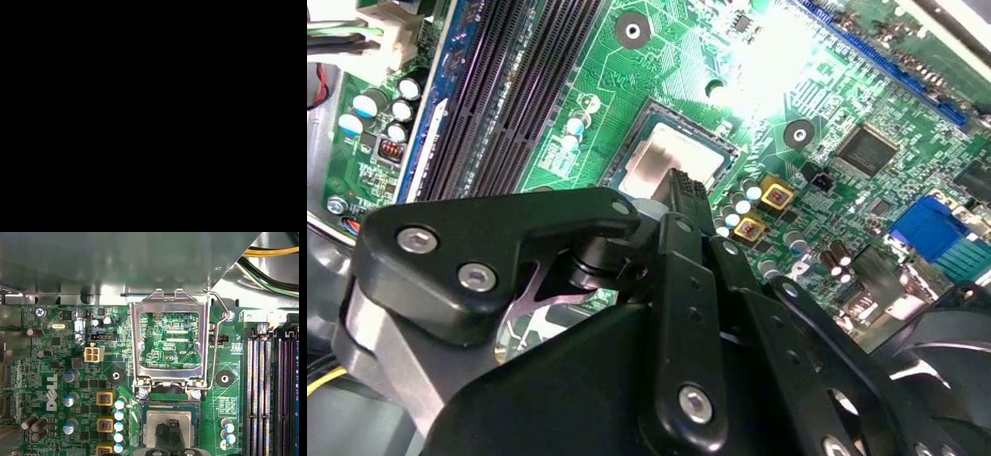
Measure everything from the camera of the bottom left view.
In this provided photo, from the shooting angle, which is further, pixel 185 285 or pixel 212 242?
pixel 185 285

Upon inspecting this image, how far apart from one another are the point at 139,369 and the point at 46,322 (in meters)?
0.076

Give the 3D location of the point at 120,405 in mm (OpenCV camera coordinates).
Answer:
(-20, 41, 177)

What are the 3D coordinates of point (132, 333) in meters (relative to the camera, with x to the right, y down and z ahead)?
(-0.010, -0.007, 0.163)

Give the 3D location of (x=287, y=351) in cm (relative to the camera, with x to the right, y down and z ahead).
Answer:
(9.0, 0.5, 16.8)

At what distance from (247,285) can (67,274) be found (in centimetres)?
12.4

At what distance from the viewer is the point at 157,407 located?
174 millimetres

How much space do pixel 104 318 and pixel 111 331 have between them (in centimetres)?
1.3

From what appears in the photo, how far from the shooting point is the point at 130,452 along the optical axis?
0.603 ft

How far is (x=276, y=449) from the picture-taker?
0.173m

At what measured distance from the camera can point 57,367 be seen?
0.615 ft

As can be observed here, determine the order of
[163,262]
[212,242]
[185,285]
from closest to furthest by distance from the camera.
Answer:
[212,242]
[163,262]
[185,285]

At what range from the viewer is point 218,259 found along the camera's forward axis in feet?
0.321

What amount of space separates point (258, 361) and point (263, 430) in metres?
0.047

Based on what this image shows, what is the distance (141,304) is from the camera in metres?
0.158

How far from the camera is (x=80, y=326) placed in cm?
18.5

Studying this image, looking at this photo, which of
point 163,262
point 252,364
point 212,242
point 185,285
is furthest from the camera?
point 252,364

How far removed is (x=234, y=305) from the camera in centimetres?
18.6

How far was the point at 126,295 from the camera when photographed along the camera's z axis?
7.44 inches

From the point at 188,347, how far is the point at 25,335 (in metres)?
0.114

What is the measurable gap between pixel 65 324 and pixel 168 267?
0.103 meters

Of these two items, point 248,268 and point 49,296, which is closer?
point 248,268

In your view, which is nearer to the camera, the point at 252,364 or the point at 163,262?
the point at 163,262
